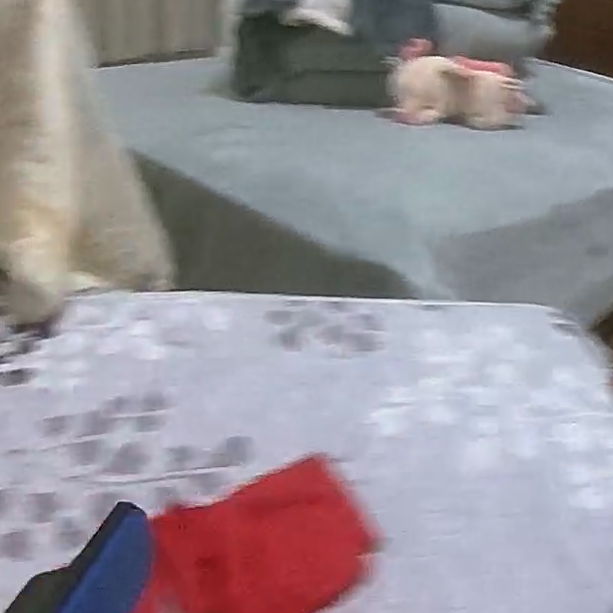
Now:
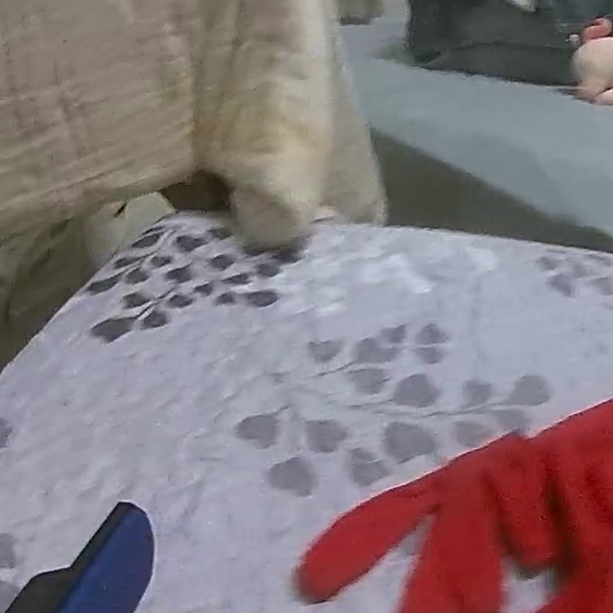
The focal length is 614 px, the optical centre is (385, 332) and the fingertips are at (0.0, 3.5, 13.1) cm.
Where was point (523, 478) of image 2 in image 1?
[192, 542]
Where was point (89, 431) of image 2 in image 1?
out of view
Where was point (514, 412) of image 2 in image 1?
[211, 475]
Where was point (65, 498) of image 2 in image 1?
out of view
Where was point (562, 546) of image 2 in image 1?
[221, 604]
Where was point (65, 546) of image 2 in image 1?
out of view
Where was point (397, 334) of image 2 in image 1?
[120, 404]
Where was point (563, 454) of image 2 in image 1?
[229, 518]
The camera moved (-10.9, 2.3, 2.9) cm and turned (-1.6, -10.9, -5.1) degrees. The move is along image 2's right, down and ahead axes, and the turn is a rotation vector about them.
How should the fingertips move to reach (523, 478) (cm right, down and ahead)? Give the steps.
Same point in image 1: (192, 542)
Lens distortion: too large to triangulate
Depth by eye ≈ 25.5 cm
Right of the camera ≈ 6.0 cm
Down from the camera ≈ 6.3 cm
Offset = (right, down, depth) − fingertips = (6.0, 6.3, 25.5) − (0.0, 3.5, 13.1) = (6.0, 2.8, 12.4) cm
Would the fingertips close on that exact spot? no
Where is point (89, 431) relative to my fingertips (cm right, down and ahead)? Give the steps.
Same point in image 1: out of view, so can't triangulate
Depth by eye ≈ 29.2 cm
Right of the camera ≈ -15.5 cm
Down from the camera ≈ 5.2 cm
Offset = (right, down, depth) − fingertips = (-15.5, 5.2, 29.2) − (0.0, 3.5, 13.1) = (-15.5, 1.7, 16.1) cm
Would the fingertips close on that exact spot? no
